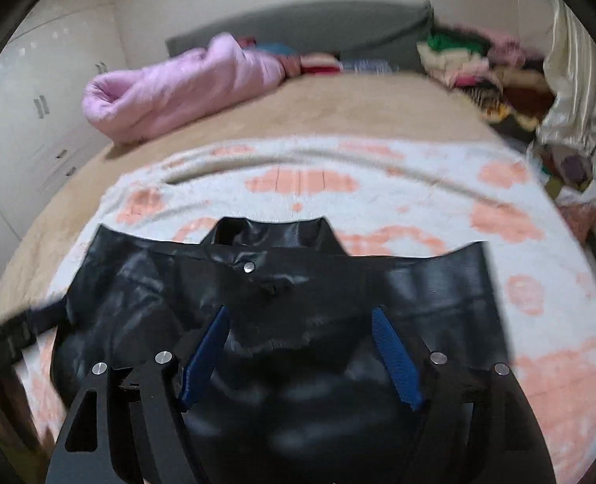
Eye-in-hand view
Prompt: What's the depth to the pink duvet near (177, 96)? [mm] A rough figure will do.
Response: 691 mm.

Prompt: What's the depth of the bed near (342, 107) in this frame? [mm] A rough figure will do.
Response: 653 mm.

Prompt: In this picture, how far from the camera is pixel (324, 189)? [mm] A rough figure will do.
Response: 361 mm.

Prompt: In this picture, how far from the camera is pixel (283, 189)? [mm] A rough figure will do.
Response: 372 mm.

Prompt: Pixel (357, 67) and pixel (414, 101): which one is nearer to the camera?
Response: Pixel (414, 101).

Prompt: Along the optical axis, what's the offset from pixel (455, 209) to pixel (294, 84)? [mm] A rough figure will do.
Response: 709 mm.

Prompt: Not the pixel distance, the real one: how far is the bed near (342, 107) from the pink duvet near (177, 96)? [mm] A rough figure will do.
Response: 597 mm.

